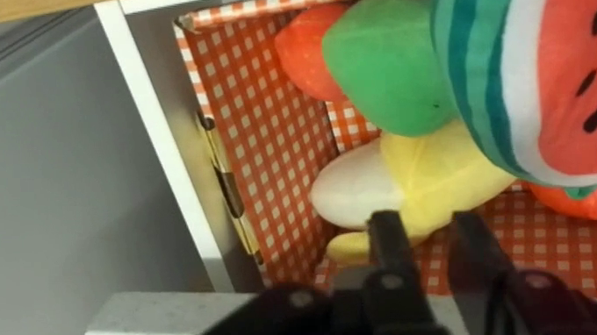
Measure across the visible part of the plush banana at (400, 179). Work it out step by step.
Actual size ≈ 5.7 cm
Endpoints: (377, 137), (430, 233)
Size in pixels = sqrt((430 - 377)^2 + (233 - 137)^2) = 110 px
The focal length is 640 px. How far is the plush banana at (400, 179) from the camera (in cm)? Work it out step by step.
Depth = focal length * actual size / size in pixels = 640 * 5.7 / 110 = 33.2 cm
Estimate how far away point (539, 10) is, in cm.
16.5
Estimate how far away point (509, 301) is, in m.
0.126
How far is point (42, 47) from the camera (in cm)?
40.1
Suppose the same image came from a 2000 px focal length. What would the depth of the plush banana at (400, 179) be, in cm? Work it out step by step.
Depth = focal length * actual size / size in pixels = 2000 * 5.7 / 110 = 103.6 cm
